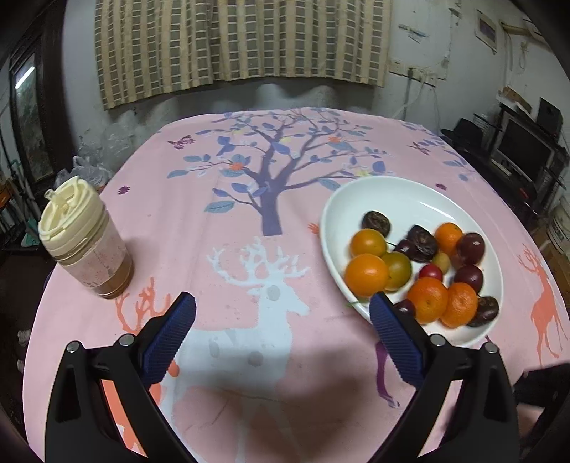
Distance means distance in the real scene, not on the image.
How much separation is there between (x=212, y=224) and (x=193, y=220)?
0.092 ft

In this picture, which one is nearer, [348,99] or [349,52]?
[349,52]

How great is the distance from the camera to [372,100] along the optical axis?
0.934 m

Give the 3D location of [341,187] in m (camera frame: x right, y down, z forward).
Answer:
(0.075, -0.059, 0.267)

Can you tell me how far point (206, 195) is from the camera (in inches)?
12.22

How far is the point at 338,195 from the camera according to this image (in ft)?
0.854

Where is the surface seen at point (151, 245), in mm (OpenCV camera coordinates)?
(-165, 13, 241)

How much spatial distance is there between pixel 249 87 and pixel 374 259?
1.035m

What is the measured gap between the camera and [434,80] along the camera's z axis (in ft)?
2.611

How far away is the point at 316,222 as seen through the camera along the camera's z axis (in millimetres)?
273

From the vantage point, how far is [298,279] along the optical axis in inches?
8.54

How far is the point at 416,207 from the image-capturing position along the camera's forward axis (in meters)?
0.283

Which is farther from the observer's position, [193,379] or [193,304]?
[193,379]

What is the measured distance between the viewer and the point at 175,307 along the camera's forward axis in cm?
8.9

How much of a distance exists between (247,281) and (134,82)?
1115mm

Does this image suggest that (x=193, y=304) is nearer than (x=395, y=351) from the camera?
No

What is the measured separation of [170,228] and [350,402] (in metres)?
0.279
